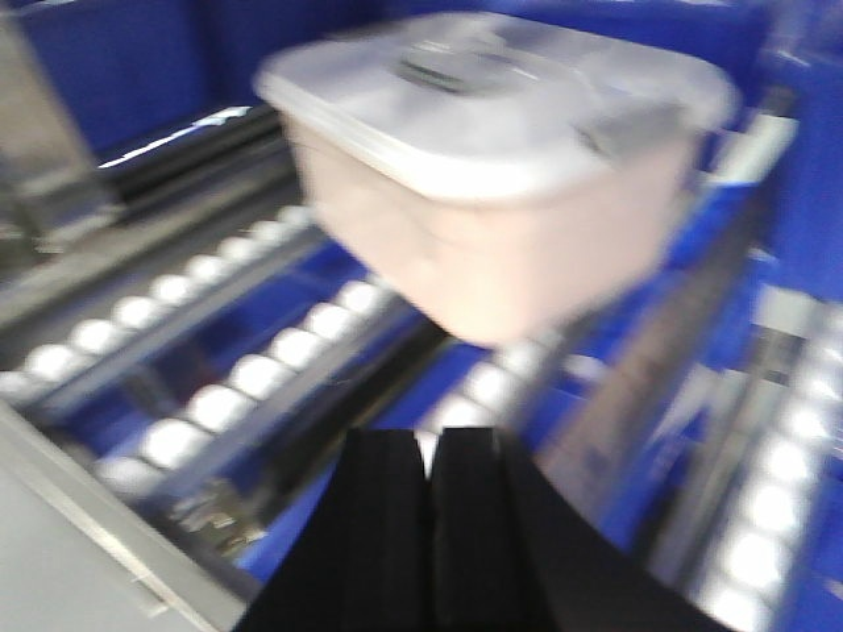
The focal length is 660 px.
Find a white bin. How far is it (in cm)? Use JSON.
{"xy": [494, 184], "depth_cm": 33.1}
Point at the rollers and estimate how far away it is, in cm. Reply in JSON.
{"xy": [252, 382], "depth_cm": 46.0}
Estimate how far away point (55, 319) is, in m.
0.53
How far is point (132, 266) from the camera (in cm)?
58.5
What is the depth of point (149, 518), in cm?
36.7
